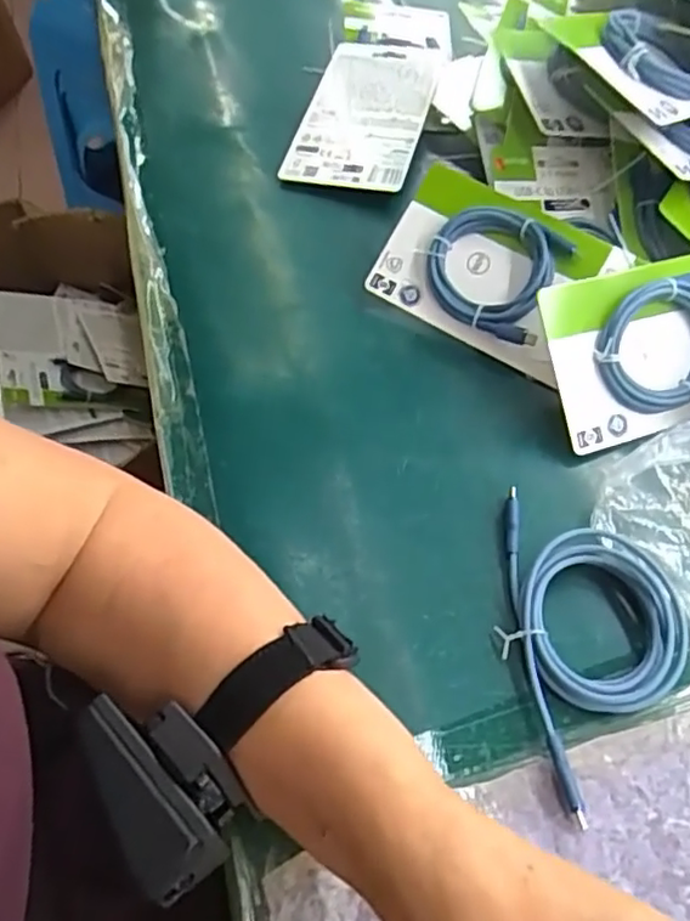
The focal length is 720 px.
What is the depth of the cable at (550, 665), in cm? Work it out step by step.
Edges: (511, 487), (583, 828)
Actual span ≈ 17.1 cm
Apparent span = sqrt((583 - 511)^2 + (828 - 487)^2) = 349 px
Depth = focal length * actual span / apparent span = 720 * 17.1 / 349 = 35.3 cm
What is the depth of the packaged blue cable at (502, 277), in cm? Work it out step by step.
Edges: (432, 163), (629, 267)
Actual span ≈ 14.8 cm
Apparent span = sqrt((629 - 432)^2 + (267 - 163)^2) = 223 px
Depth = focal length * actual span / apparent span = 720 * 14.8 / 223 = 47.8 cm
